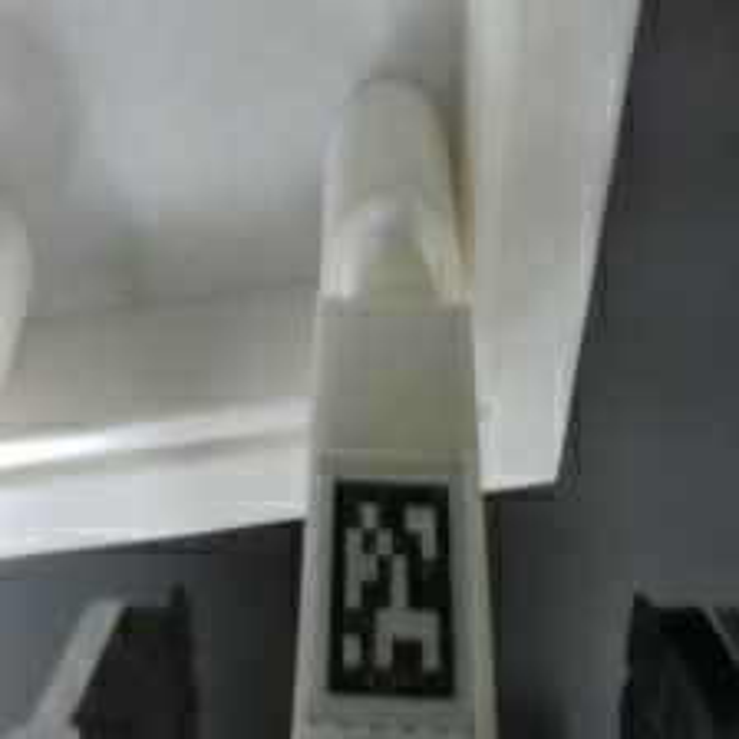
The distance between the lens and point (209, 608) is 24 cm.
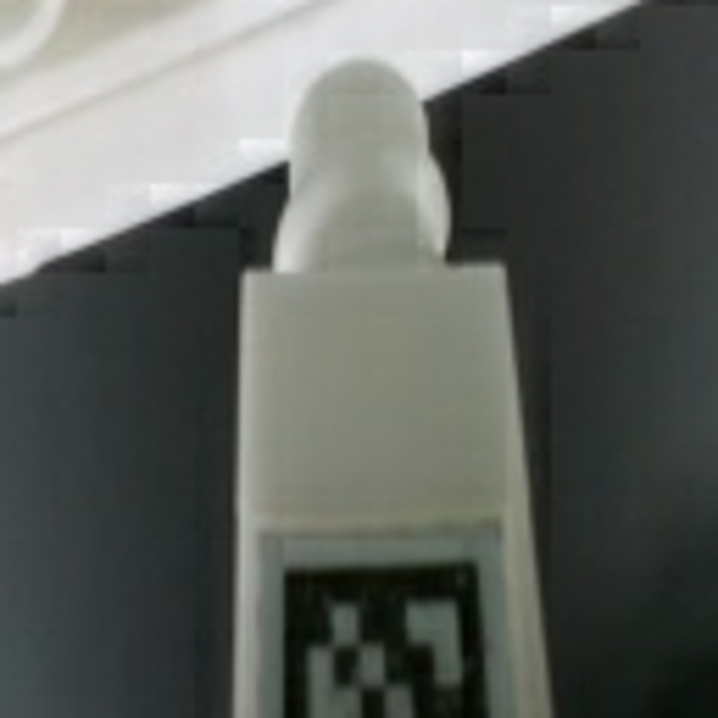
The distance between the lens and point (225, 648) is 33 cm.
